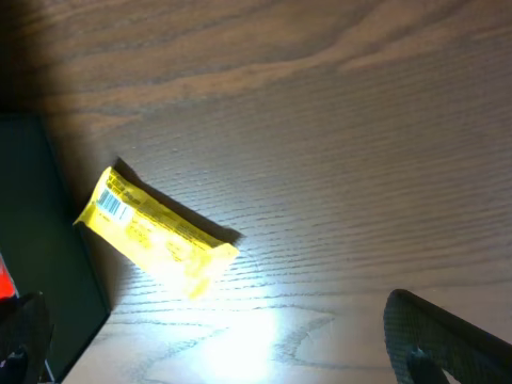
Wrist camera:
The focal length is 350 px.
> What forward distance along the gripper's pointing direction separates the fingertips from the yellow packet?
About 5.7 inches along the axis.
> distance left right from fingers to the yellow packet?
My estimate is 1.4 inches left.
